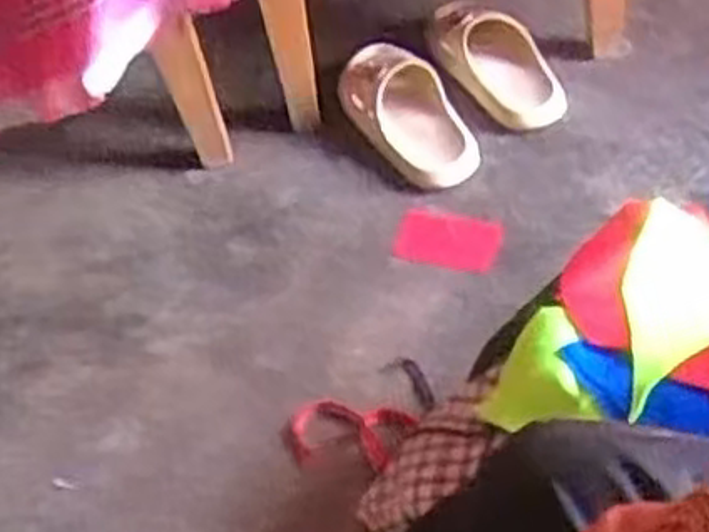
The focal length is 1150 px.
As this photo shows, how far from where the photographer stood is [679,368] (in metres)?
0.71

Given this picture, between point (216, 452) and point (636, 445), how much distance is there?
0.58 m

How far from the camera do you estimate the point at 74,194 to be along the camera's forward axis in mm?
1221

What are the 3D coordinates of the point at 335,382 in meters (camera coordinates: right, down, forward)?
(-0.016, 0.103, 1.033)

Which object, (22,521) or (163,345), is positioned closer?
(22,521)

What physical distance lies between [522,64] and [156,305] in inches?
17.83

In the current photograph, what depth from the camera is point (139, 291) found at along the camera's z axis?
1.13 m

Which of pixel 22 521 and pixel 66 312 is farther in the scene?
pixel 66 312

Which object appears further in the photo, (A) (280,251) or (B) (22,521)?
(A) (280,251)

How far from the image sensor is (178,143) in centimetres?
123.3

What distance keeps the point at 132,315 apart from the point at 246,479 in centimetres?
22.1

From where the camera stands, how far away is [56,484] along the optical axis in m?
1.00

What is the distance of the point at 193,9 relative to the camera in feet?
3.26

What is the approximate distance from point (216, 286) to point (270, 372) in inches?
4.66

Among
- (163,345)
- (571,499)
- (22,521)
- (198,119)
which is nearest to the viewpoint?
(571,499)

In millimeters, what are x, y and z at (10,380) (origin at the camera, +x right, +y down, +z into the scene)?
(-310, 104, 1077)

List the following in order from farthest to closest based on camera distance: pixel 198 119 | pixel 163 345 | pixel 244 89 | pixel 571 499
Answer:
1. pixel 244 89
2. pixel 198 119
3. pixel 163 345
4. pixel 571 499

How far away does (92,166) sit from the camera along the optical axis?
123.6 cm

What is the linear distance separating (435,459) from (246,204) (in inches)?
16.38

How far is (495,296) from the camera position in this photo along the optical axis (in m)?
1.07

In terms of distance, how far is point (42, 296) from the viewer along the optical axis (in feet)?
3.75

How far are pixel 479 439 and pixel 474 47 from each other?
0.51 metres

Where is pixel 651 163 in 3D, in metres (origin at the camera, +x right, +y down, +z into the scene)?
(0.294, -0.102, 1.118)
